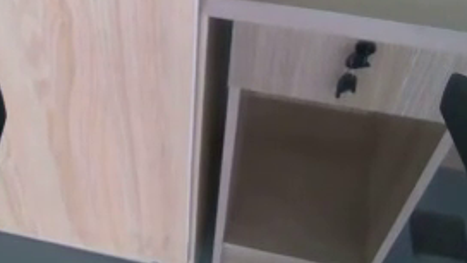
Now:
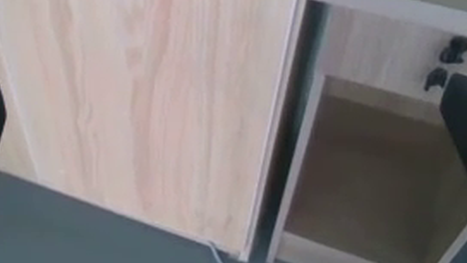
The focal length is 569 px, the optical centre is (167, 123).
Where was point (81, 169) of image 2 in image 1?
[9, 205]
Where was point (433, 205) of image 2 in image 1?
[367, 197]
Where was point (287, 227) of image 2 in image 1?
[227, 239]
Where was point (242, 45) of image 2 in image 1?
[151, 68]
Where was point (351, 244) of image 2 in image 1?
[292, 247]
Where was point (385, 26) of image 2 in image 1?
[289, 37]
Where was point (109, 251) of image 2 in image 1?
out of view
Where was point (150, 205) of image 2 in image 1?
[85, 233]
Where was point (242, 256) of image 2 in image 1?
out of view
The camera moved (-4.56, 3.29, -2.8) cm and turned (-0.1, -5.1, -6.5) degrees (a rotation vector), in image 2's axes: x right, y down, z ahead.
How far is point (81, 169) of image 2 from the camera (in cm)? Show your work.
Match in image 1: (9, 205)
Lens distortion: small
With the camera's turn undone = (9, 205) rotated by (0.1, 5.1, 6.5) degrees = (54, 187)
Shift in x = 54 - 81 = -27 px
Pixels from centre = 54 - 167 = -113 px
Depth = (focal length * move right - pixels from centre * move ahead) / shift = (569 * (-4.56) - (-113) * (-2.8)) / (-27) = (-2594.64 - 316.4) / (-27) = -2911.04 / (-27) = 107.8 cm
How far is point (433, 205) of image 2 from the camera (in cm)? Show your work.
Match in image 1: (367, 197)
Lens distortion: small
With the camera's turn undone = (367, 197) rotated by (0.1, 5.1, 6.5) degrees = (416, 225)
Shift in y = 225 - 205 = 20 px
Pixels from centre = 225 - 123 = 102 px
Depth = (focal length * move down - pixels from centre * move ahead) / shift = (569 * 3.29 - 102 * (-2.8)) / 20 = (1872.01 - (-285.6)) / 20 = 2157.61 / 20 = 107.9 cm
